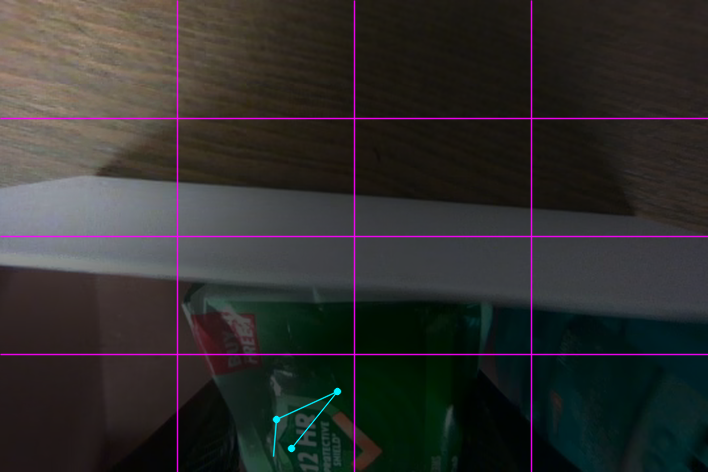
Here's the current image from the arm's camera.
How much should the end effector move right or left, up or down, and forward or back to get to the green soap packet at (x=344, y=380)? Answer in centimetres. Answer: right by 0.3 centimetres, up by 2.0 centimetres, back by 1.8 centimetres
